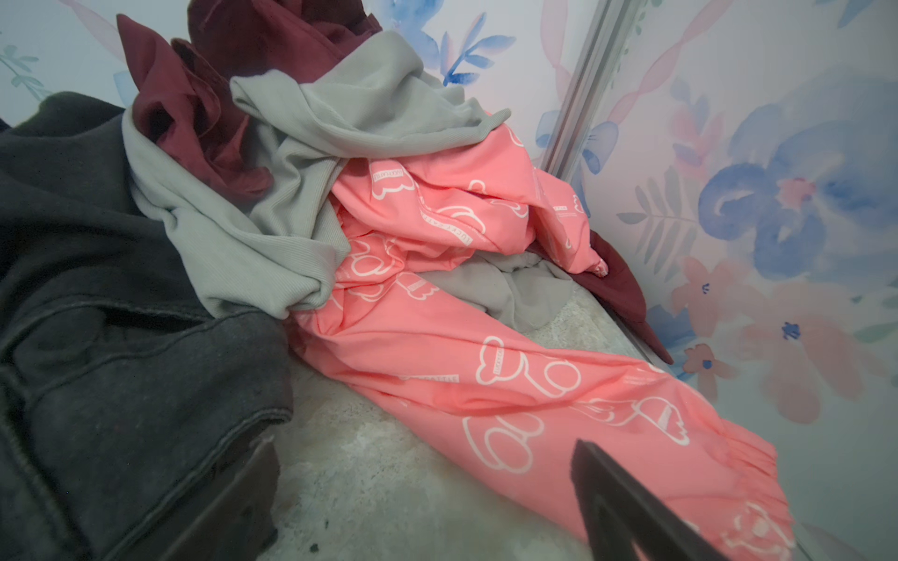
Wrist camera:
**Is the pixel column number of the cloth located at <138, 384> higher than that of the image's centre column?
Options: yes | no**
no

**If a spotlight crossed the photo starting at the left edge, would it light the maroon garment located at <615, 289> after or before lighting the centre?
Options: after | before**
after

